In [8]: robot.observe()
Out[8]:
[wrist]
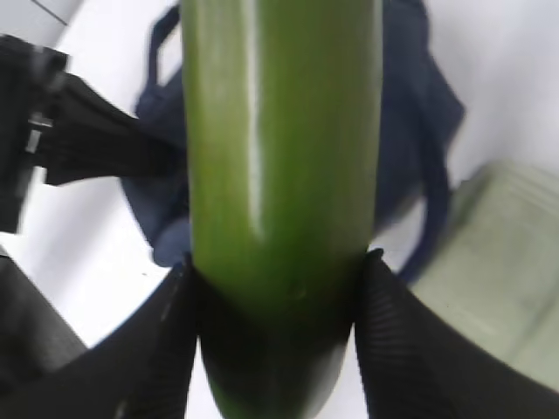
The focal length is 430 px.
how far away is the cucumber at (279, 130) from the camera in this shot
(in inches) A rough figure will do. around 4 inches
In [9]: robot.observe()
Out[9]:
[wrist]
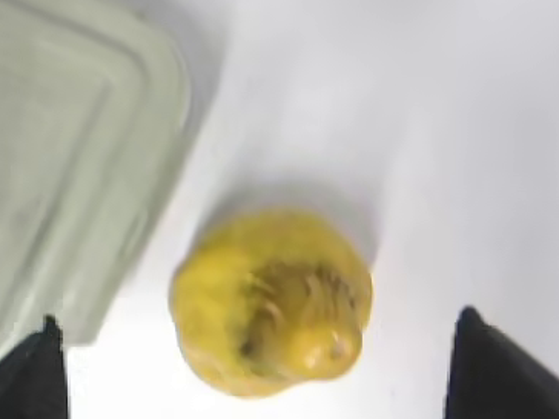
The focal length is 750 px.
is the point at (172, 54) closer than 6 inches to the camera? no
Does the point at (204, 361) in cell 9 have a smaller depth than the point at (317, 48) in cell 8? no
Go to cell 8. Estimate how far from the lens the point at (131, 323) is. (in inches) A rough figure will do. around 3 inches
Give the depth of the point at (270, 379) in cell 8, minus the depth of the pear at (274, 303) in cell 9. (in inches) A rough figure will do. -6 inches
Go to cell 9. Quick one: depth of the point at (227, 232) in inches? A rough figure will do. around 12 inches
